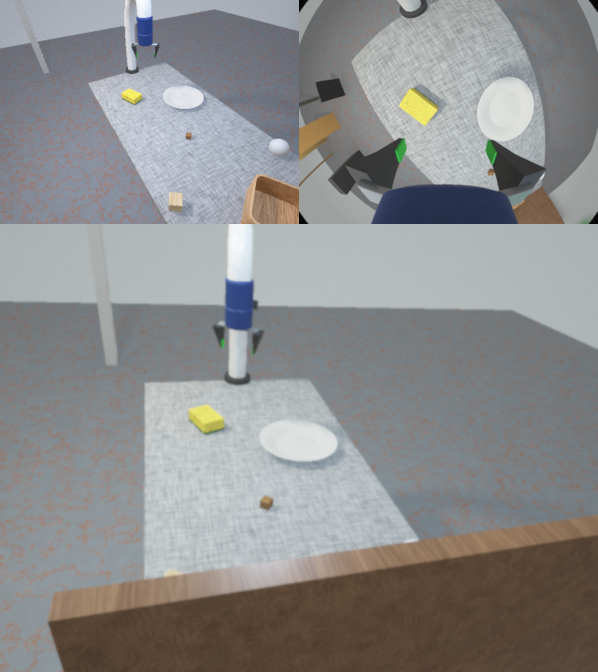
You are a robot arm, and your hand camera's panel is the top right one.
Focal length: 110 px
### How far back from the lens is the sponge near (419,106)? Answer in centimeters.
It's 29.7cm away.

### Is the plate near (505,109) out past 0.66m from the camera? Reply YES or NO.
NO

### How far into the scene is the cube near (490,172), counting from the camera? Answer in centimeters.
It's 39.1cm away.

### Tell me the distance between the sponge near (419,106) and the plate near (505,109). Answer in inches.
Roughly 10.6in.

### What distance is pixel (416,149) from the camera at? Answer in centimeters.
38.4cm.

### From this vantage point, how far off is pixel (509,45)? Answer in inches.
Pixel (509,45) sits about 10.7in away.

